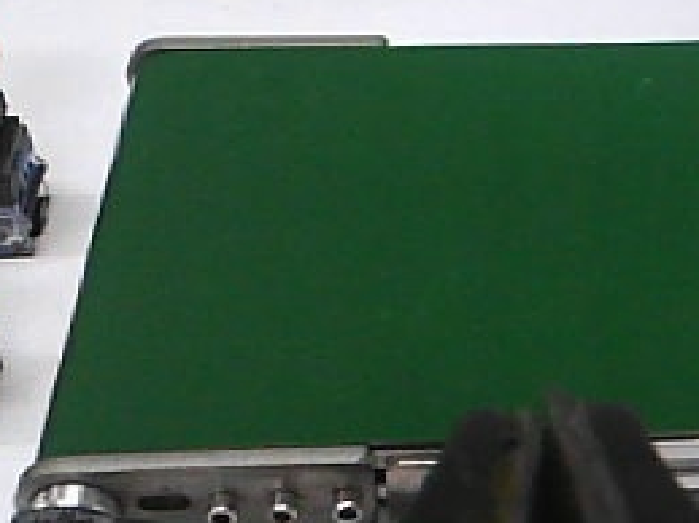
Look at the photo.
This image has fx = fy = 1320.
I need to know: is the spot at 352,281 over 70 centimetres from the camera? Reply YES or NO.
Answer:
NO
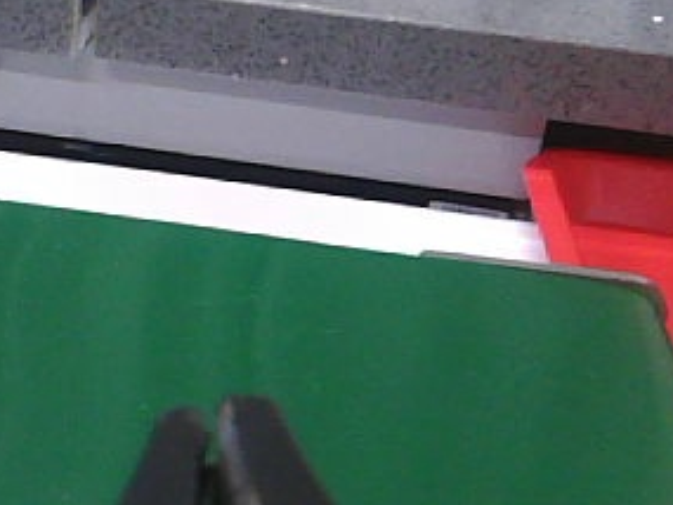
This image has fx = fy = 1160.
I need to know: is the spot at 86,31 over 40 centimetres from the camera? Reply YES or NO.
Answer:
YES
